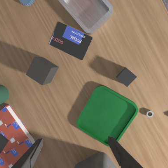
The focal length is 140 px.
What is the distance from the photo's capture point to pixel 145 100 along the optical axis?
0.301m

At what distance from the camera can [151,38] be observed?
0.283m

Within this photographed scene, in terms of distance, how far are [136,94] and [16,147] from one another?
1.058ft

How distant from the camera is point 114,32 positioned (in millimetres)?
293

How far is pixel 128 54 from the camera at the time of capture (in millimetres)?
294

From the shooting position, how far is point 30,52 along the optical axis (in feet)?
1.090

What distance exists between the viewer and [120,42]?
294 millimetres

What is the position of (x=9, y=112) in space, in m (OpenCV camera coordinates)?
(-0.186, 0.072, 0.348)

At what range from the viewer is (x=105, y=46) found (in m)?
0.300

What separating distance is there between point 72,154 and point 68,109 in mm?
115

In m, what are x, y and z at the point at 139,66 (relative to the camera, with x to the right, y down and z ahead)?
(0.114, -0.035, 0.294)

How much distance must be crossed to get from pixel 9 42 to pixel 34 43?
2.66 inches

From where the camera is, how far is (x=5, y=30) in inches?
13.22

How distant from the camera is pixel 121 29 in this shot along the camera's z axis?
290 millimetres

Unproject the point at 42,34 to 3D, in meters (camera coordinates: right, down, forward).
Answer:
(-0.093, -0.113, 0.321)

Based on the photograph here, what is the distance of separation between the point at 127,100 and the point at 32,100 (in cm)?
22.7
